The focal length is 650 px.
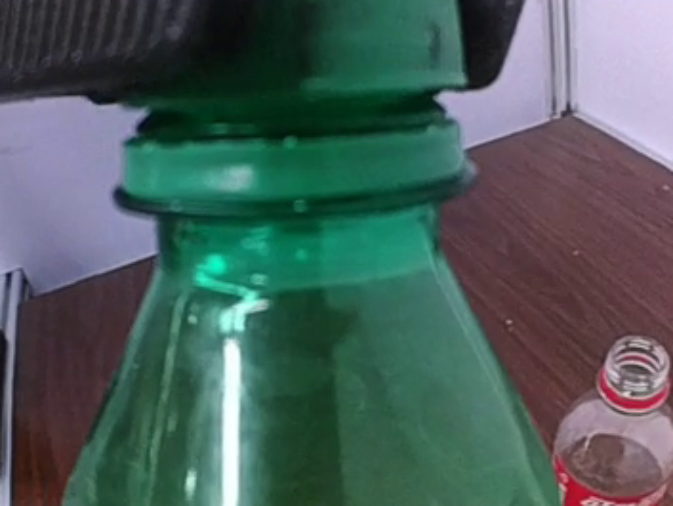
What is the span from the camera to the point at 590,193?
2.076 feet

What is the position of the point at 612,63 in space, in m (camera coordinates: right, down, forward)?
(0.338, -0.227, 0.716)

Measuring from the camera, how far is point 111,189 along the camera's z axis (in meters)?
0.693

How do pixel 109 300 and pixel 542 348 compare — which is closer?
pixel 542 348

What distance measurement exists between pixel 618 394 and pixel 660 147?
539mm

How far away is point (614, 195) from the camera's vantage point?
2.051 ft

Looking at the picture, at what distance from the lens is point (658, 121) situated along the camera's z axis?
0.677 m

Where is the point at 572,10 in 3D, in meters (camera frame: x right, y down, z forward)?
(0.304, -0.305, 0.748)

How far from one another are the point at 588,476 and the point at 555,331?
0.750ft

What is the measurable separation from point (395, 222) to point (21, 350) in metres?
0.598

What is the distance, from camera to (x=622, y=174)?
65.3 centimetres

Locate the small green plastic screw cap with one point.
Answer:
[349, 4]

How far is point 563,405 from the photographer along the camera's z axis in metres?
0.425

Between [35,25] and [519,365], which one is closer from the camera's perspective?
[35,25]

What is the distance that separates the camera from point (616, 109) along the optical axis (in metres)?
0.741

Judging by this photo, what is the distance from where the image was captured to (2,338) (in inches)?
22.63

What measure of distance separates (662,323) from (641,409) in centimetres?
25.9

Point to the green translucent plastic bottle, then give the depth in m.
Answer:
(305, 459), 0.055 m

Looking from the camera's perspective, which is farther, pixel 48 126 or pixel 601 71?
pixel 601 71
